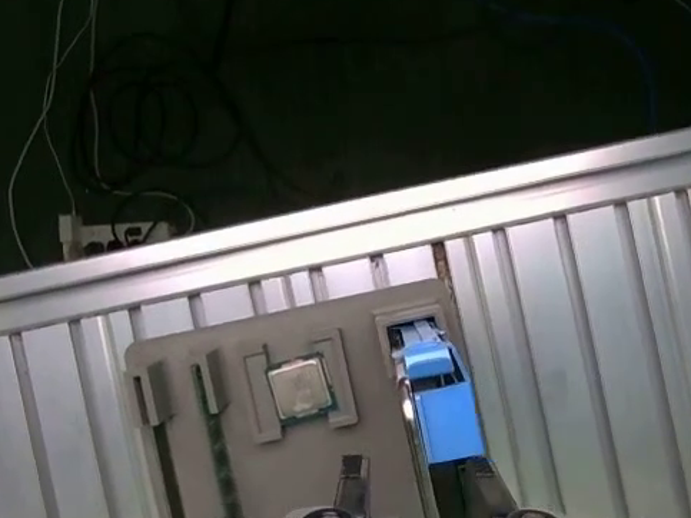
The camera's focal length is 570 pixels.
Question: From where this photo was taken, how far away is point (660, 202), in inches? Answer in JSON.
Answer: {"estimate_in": 13.7}

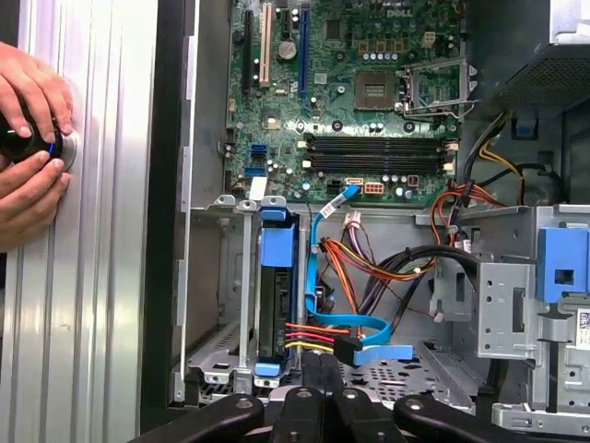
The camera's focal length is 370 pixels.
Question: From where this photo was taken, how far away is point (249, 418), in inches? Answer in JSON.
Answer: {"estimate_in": 3.9}

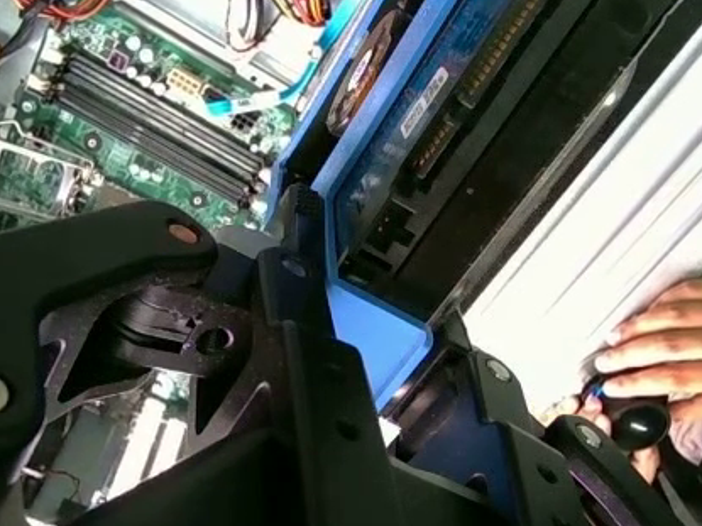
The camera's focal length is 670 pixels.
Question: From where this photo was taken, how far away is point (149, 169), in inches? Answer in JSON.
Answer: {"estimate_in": 16.9}

